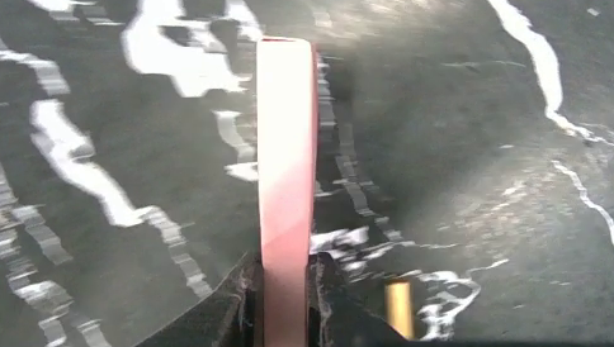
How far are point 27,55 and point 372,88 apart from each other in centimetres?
11.6

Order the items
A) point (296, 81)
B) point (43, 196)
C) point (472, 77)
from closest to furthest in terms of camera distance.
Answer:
point (296, 81)
point (472, 77)
point (43, 196)

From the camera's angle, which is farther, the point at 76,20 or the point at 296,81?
the point at 76,20

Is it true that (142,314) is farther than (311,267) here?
Yes

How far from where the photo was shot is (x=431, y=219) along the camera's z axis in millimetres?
181

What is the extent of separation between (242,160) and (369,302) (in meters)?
0.065

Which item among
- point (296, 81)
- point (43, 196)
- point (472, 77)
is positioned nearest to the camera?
point (296, 81)

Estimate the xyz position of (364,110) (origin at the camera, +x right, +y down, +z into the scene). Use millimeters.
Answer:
(18, -20, 177)

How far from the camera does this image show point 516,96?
0.560 feet

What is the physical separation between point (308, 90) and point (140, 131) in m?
0.091

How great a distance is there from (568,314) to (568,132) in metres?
0.062

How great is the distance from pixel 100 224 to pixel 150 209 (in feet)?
0.065

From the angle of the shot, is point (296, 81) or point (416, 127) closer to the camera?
point (296, 81)

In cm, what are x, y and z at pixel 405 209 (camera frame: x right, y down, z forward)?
(3.2, 1.2, 18.1)

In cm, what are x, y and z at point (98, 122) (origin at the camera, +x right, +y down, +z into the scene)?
(-7.1, -1.7, 18.9)

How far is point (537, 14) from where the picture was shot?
0.166m

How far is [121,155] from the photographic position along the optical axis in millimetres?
190

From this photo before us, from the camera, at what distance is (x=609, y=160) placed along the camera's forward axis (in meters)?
0.170

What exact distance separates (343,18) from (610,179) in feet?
0.322

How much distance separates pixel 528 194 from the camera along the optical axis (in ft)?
0.576

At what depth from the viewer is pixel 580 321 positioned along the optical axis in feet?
0.594

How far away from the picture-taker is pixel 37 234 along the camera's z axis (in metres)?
0.200

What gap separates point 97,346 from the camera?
20.5 centimetres
